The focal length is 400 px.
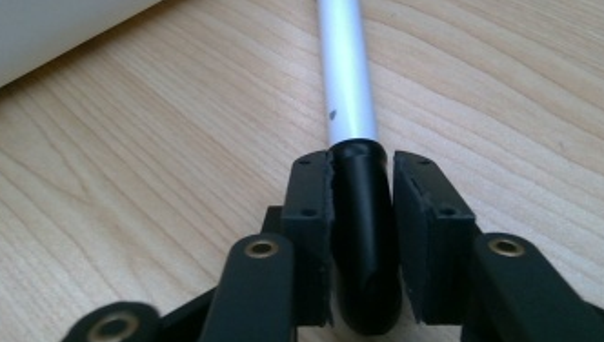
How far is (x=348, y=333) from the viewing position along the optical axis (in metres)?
0.086

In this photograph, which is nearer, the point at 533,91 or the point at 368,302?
the point at 368,302

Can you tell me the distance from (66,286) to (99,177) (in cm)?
3.2

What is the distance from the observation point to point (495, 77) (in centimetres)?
13.2

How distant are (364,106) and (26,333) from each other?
102 mm

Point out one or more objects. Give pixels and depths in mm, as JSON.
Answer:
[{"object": "marker", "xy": [350, 57], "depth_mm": 114}]

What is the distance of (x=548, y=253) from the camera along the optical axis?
10.4 cm

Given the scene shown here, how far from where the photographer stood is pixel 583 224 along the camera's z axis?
4.23 inches

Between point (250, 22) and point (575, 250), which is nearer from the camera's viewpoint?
point (575, 250)

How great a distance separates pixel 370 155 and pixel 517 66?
0.079 metres

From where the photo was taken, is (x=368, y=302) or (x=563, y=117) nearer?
(x=368, y=302)

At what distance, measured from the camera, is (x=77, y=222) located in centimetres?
11.6

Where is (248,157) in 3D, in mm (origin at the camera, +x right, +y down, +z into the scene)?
(-16, -4, 123)

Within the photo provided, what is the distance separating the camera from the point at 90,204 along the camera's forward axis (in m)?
0.118

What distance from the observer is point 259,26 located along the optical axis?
14.8cm

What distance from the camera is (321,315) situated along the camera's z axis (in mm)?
77

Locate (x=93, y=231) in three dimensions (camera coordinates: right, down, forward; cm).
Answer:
(-5.8, 1.7, 11.4)

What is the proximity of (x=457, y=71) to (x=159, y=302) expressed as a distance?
0.118 m
